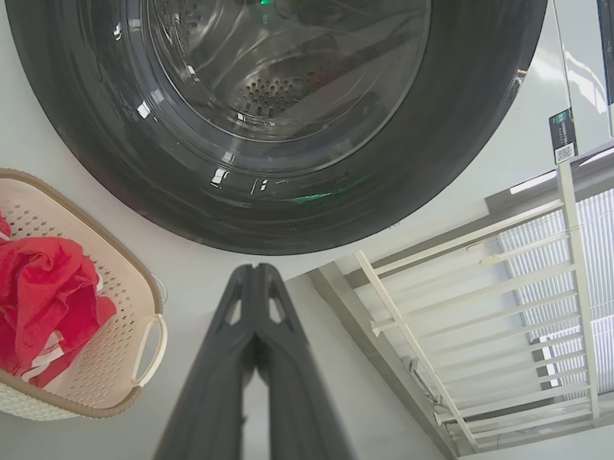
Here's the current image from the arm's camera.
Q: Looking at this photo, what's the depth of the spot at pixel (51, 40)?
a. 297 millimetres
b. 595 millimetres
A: a.
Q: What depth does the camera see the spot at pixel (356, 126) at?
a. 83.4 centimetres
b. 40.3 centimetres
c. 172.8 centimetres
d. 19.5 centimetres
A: b.
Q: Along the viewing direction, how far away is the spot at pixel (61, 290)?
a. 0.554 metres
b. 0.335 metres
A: b.
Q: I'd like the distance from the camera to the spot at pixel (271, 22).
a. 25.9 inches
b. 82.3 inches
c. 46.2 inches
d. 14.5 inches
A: d.
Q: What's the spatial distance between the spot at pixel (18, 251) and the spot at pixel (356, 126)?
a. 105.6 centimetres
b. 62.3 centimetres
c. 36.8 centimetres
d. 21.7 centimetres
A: c.
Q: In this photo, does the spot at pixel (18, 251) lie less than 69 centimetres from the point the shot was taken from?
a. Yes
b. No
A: a.
